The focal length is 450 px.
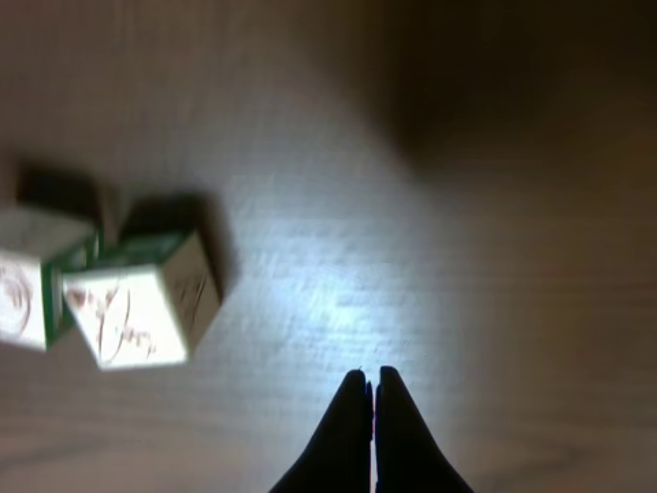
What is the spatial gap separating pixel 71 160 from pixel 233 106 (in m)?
0.056

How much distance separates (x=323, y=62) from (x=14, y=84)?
9.2 cm

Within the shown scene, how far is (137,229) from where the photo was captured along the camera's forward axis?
0.152 metres

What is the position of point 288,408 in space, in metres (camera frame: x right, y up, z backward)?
(-0.015, -0.064, -0.176)

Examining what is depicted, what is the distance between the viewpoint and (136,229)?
15.2 centimetres

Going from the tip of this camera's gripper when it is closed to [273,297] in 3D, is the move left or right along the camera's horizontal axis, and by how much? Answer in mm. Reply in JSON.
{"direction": "left", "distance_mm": 27}

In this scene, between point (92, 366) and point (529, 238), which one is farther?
point (92, 366)

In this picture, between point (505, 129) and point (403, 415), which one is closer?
point (403, 415)

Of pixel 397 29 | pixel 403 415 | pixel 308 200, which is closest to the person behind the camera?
pixel 403 415

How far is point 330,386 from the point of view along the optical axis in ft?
0.555

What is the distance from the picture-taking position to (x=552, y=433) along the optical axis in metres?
0.165

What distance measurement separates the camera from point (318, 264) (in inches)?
5.85

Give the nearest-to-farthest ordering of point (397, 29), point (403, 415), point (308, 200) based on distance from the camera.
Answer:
point (403, 415) < point (397, 29) < point (308, 200)

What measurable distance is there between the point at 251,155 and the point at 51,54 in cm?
6.2

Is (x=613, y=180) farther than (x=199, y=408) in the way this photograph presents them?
No

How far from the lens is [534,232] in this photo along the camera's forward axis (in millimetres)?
134

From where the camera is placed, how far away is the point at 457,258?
0.141 m

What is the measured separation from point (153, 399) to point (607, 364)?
0.172 m

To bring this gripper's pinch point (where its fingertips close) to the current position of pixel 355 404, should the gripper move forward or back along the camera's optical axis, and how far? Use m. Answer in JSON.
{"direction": "back", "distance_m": 0.019}

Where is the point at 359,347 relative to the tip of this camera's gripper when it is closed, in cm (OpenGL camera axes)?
(0.4, -0.2, -6.5)

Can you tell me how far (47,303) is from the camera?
0.133 meters

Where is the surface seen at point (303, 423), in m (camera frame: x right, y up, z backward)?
(-0.010, -0.071, -0.178)

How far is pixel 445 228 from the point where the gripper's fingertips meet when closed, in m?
0.066

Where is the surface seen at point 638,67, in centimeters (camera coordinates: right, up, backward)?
(8.4, 4.8, -11.2)

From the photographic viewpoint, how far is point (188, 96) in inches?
5.20

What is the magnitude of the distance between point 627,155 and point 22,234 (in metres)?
0.180

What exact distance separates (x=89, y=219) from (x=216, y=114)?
5.8cm
